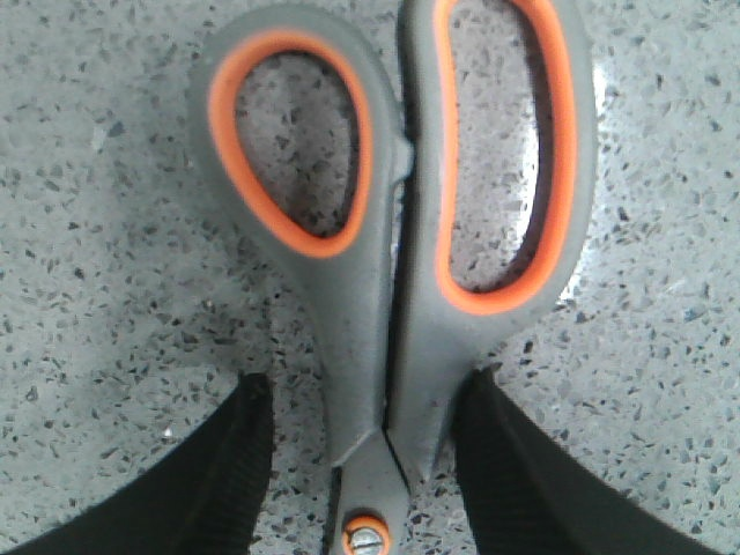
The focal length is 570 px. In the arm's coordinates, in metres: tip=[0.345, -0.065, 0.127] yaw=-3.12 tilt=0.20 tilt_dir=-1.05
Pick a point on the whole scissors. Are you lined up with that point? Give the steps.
Whole scissors: pixel (386, 430)
Where the gripper would land: (371, 403)
Gap right in the picture ~ 0.004 m
Gap up in the picture ~ -0.005 m
Picture right, in the arm's axes = (cos(yaw), sin(yaw)) = (cos(-3.12), sin(-3.12)) = (-1.000, -0.022)
Picture up, in the arm's axes = (-sin(yaw), cos(yaw)) = (0.022, -1.000)
Move = gap right * picture right + gap up * picture up = 0.004 * (-1.000, -0.022) + (-0.005) * (0.022, -1.000) = (-0.004, 0.005) m
Goal = tip + move = (0.345, -0.065) + (-0.004, 0.005) = (0.341, -0.060) m
Distance to move = sqrt((-0.004)**2 + 0.005**2) = 0.006 m
Lined up (within 0.02 m)? 0.006 < 0.02, so yes
